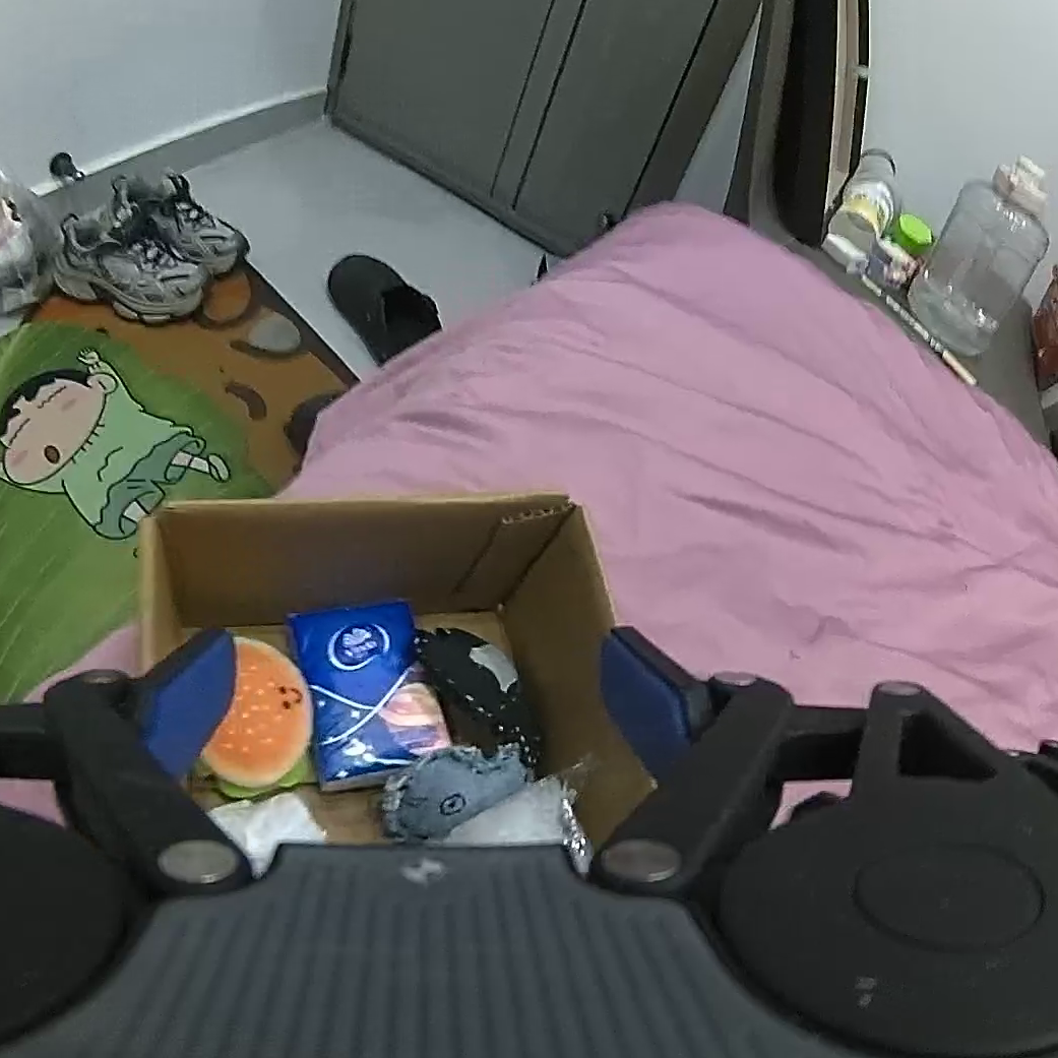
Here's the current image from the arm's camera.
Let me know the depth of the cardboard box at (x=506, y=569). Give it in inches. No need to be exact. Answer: Close to 12 inches.
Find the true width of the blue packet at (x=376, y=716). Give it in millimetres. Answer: Around 44 millimetres across.
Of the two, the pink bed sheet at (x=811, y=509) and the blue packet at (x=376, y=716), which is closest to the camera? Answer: That's the blue packet.
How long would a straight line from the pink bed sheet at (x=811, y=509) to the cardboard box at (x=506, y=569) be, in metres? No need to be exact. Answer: About 0.24 metres, straight-line.
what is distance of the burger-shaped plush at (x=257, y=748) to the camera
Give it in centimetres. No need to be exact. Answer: Estimated at 25 centimetres.
